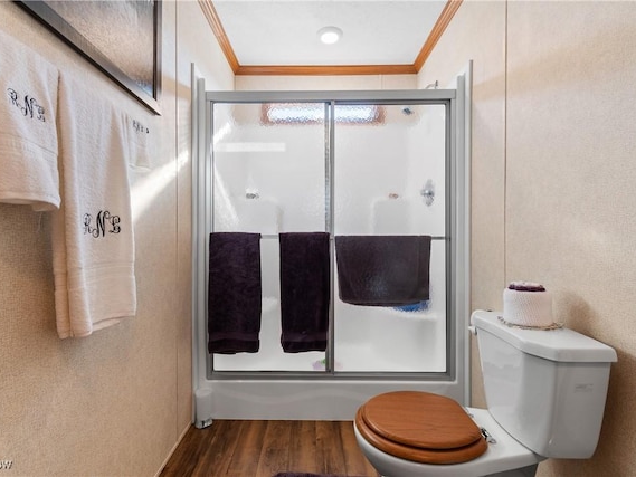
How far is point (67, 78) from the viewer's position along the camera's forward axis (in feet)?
2.44

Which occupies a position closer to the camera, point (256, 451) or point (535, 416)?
point (535, 416)

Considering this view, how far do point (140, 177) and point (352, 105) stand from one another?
3.99 feet

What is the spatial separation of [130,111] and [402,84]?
2289 mm

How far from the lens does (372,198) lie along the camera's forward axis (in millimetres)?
1905

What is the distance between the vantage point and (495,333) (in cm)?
111

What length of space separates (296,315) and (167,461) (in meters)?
0.88

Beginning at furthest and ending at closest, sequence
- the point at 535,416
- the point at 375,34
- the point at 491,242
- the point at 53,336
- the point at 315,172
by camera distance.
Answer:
the point at 375,34 > the point at 315,172 > the point at 491,242 > the point at 535,416 > the point at 53,336

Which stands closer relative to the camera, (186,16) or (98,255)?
(98,255)

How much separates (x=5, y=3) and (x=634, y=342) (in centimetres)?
163

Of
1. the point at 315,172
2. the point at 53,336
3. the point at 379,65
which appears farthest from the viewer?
the point at 379,65

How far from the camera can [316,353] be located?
194 centimetres

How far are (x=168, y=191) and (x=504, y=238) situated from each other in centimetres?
148

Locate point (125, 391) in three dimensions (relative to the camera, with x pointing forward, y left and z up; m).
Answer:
(1.14, 0.67, -0.53)

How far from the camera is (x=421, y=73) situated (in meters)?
2.63

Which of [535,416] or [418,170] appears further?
[418,170]

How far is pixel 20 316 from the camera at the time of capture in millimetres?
718

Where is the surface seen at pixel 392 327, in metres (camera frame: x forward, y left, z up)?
(1.95, -0.43, -0.52)

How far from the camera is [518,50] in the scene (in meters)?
1.34

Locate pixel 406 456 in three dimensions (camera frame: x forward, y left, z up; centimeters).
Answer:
(95, -25, -61)

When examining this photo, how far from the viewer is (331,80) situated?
2802mm

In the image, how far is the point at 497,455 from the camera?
0.99 meters

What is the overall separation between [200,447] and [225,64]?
8.08 ft
